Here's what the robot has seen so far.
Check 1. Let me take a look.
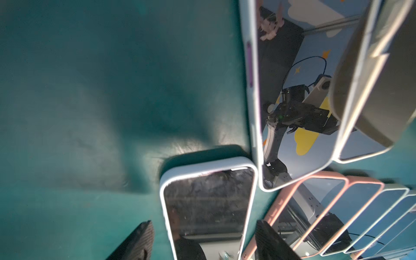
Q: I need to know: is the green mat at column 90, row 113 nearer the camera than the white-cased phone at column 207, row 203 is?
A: Yep.
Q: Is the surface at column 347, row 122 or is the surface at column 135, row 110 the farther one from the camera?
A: surface at column 347, row 122
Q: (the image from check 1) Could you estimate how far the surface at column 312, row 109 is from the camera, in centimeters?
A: 10.0
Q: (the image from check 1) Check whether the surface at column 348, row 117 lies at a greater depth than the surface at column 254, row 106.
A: Yep.
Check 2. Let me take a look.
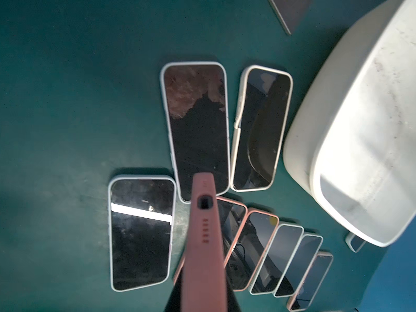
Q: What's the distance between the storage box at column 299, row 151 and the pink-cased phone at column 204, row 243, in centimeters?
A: 19.6
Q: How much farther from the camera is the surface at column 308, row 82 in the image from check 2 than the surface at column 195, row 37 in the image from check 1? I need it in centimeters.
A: 19.6
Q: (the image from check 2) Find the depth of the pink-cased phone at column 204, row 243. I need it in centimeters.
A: 7.2
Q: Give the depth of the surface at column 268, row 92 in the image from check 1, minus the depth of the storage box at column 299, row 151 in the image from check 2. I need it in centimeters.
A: -13.6
